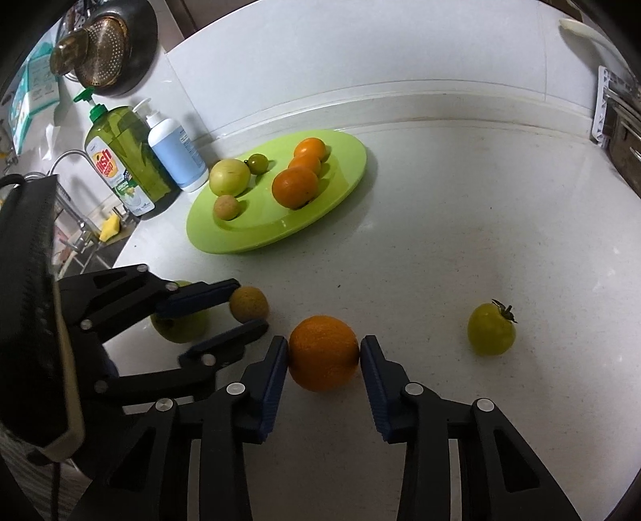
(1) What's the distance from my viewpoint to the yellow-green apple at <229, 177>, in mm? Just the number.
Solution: 253
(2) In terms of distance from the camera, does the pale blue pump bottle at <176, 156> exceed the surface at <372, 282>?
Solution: yes
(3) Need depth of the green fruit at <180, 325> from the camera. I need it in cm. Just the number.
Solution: 15.6
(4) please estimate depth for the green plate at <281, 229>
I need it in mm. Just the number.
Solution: 199
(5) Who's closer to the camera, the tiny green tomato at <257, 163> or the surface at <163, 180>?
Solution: tiny green tomato at <257, 163>
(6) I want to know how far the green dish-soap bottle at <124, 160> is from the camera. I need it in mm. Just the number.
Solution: 266
